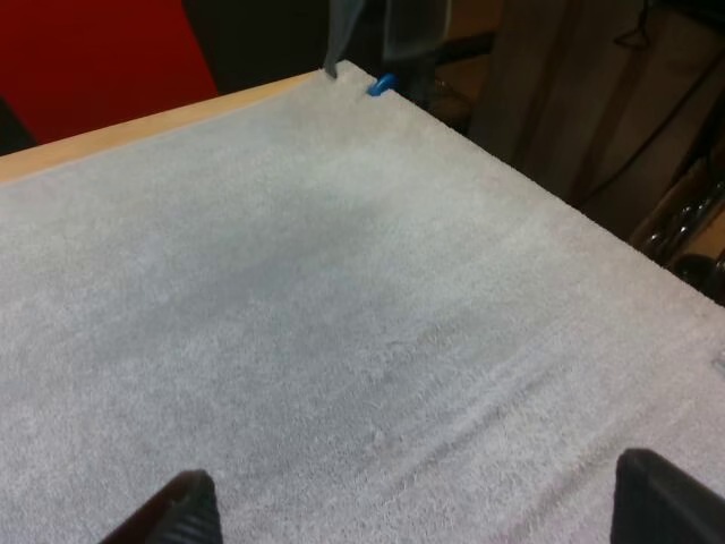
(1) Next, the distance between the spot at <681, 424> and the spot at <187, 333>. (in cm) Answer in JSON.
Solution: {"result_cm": 39.4}
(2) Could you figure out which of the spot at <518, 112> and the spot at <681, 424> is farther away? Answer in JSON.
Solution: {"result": "spot at <518, 112>"}
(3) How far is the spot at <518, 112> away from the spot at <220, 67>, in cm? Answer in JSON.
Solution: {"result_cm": 99.0}
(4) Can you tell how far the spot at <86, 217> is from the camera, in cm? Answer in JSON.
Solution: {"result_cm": 60.2}
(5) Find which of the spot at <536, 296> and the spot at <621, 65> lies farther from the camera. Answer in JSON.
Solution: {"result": "spot at <621, 65>"}
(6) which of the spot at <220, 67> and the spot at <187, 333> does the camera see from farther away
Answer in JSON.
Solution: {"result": "spot at <220, 67>"}
